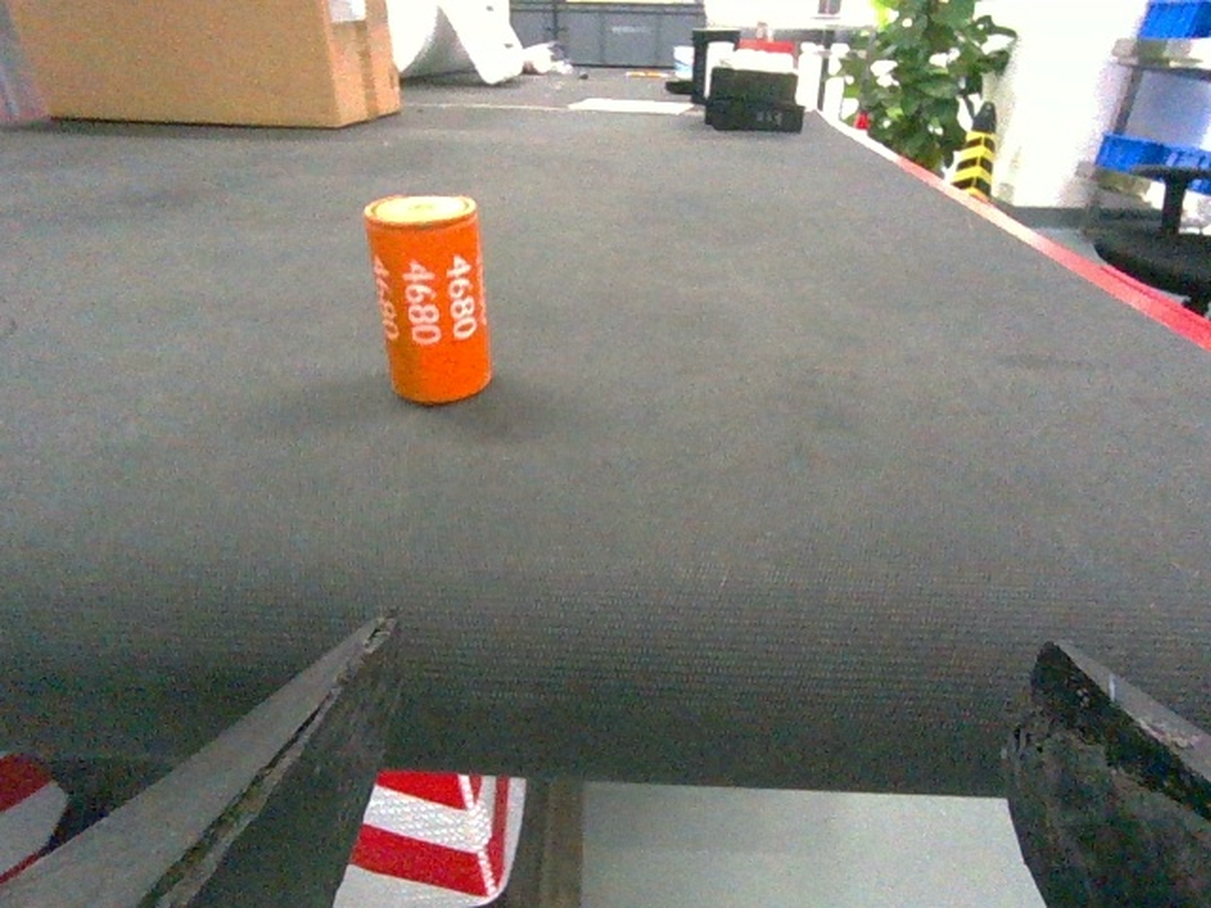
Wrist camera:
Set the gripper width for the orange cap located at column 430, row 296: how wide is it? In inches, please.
1.7

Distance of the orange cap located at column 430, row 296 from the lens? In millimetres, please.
312

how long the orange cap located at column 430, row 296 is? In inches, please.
3.4

